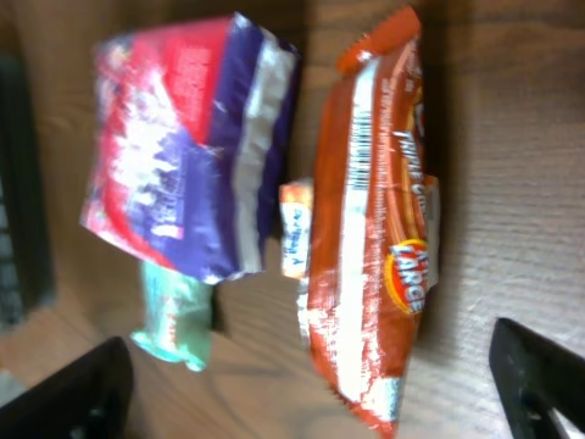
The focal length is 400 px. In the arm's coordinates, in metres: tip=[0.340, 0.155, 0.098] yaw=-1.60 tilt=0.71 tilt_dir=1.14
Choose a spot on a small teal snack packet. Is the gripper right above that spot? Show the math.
Small teal snack packet: at (173, 339)
Spot straight below the gripper: (426, 279)
Error right in the image ~ -0.172 m
Error up in the image ~ -0.079 m
Image right, in the arm's axes = (cos(yaw), sin(yaw)) = (cos(-1.60), sin(-1.60)) = (-0.029, -1.000)
Image up, in the arm's axes = (-sin(yaw), cos(yaw)) = (1.000, -0.029)
Move = error right * image right + error up * image up = -0.172 * (-0.029, -1.000) + (-0.079) * (1.000, -0.029) = (-0.074, 0.174) m
Target = tip + move = (0.340, 0.155) + (-0.074, 0.174) = (0.266, 0.329) m
Distance to move = sqrt((-0.074)**2 + 0.174**2) = 0.189 m
Lined up (within 0.02 m)? 0.189 >= 0.02, so no
